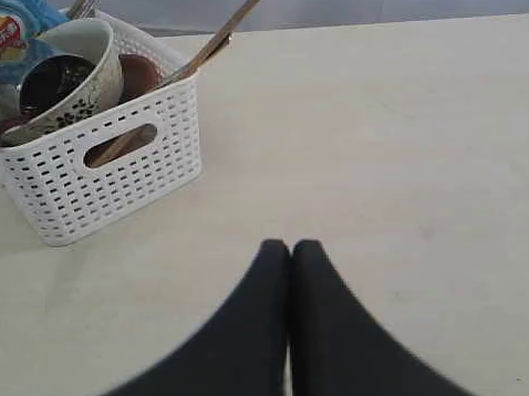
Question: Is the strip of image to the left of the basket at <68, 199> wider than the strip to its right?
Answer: no

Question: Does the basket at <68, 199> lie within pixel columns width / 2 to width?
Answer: no

